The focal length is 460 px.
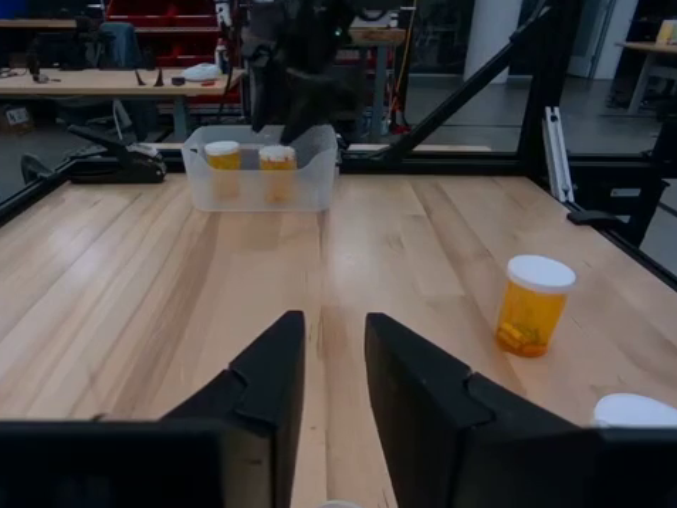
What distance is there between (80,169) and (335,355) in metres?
0.554

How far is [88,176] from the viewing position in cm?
67.6

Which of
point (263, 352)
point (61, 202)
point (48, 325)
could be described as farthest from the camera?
point (61, 202)

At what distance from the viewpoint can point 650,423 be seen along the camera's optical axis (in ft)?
0.729

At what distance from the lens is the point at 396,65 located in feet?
9.636

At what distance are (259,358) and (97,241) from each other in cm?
49.9

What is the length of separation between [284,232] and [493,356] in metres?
0.280

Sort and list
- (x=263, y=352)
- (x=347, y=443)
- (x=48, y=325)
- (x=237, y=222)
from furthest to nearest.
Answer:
(x=237, y=222)
(x=48, y=325)
(x=347, y=443)
(x=263, y=352)

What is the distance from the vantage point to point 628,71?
4.490 m

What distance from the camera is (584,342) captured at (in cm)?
38.2

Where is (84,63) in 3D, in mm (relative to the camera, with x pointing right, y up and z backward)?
(-1628, 1223, -2812)

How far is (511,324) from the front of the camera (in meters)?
0.360

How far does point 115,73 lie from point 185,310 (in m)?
2.457

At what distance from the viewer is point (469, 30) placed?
15.603ft

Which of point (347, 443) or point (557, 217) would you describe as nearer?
point (347, 443)

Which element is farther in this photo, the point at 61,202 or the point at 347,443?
the point at 61,202

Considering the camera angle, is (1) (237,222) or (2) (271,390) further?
(1) (237,222)

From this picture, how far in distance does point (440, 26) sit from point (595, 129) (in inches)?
78.07

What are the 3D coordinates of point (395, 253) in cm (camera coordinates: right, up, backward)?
(6.0, 0.1, -50.8)

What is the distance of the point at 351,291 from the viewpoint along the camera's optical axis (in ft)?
1.425

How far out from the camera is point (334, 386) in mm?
322

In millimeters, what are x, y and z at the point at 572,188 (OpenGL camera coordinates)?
(332, 94, -683)

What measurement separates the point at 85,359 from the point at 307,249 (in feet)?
0.819
